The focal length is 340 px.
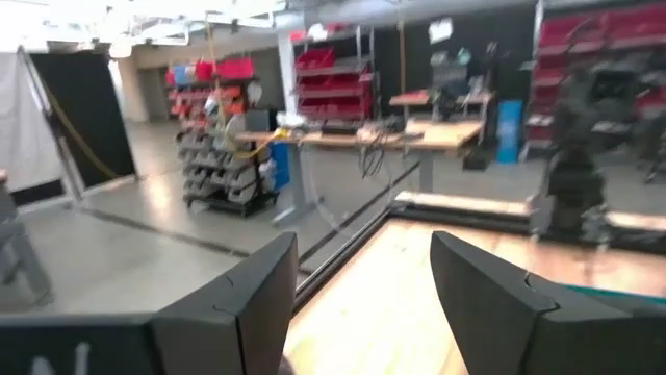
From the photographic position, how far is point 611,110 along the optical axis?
442mm

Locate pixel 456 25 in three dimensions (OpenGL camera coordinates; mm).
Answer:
(1472, 2014, -4087)

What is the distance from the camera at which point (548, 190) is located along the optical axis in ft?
2.107

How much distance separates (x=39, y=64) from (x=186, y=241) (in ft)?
8.247

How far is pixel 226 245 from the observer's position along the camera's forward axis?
9.155 ft

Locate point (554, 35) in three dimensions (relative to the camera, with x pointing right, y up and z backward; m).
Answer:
(2.318, 1.640, -3.538)

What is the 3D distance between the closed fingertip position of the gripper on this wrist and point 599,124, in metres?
0.488

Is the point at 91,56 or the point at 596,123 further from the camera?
the point at 91,56

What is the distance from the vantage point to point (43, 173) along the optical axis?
11.513 ft

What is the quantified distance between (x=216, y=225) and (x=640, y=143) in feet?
10.522

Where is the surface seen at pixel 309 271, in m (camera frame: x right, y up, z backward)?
(-0.181, -0.557, -2.327)

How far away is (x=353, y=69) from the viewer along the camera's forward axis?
4826 millimetres

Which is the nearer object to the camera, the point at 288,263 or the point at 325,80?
the point at 288,263

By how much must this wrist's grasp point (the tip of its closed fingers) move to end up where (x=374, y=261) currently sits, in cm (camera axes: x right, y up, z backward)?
(6.5, -12.0, -54.9)

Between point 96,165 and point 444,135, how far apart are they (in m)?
3.982

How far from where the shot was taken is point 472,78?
13.382ft

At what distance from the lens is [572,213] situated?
63.8 centimetres

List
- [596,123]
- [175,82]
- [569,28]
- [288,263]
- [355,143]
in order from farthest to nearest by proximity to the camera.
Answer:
[569,28], [175,82], [355,143], [596,123], [288,263]

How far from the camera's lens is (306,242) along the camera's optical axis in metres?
2.721

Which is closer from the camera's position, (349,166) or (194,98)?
(194,98)

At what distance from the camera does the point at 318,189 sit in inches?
150.82

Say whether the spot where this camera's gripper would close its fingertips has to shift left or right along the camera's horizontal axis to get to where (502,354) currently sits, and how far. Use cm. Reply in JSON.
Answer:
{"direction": "right", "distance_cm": 2.5}

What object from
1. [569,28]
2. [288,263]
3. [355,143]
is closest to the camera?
[288,263]

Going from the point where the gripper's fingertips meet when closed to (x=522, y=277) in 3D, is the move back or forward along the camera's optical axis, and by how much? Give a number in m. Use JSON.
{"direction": "back", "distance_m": 0.038}

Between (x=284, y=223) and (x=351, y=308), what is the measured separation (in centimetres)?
260.9

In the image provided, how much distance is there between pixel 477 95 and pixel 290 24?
116.51 inches

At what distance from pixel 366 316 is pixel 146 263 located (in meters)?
2.624
